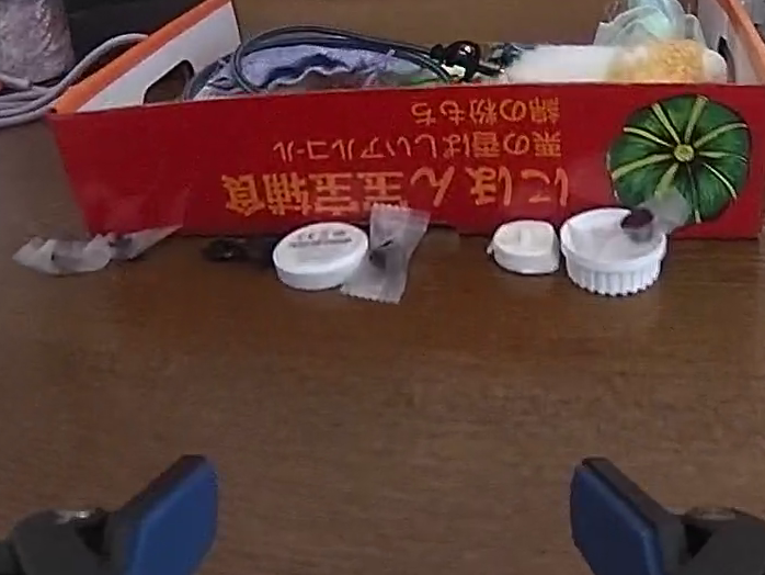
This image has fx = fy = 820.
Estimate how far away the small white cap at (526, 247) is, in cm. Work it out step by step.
True span ≈ 2.9 cm
Edges: (487, 247), (558, 247)
Span in pixels = 558 − 487 = 71 px
Distance from the camera = focal length × true span ÷ span in pixels = 820 × 2.9 ÷ 71 = 33.5 cm
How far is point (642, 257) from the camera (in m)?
0.299
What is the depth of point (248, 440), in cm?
26.4
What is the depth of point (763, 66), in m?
0.303
